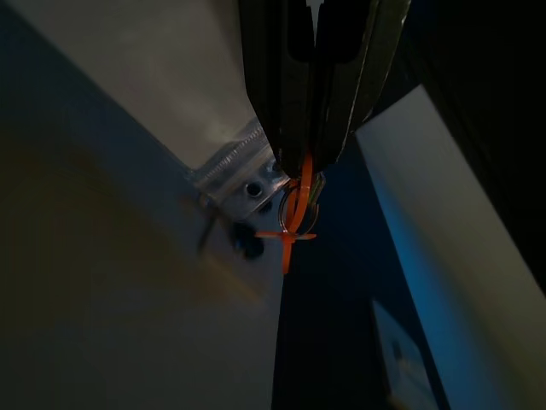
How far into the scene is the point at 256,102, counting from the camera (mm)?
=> That's 77 millimeters.
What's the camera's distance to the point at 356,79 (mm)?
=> About 69 millimeters.
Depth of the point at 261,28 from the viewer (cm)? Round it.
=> Estimated at 6 centimeters.
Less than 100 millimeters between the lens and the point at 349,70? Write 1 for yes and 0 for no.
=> 1
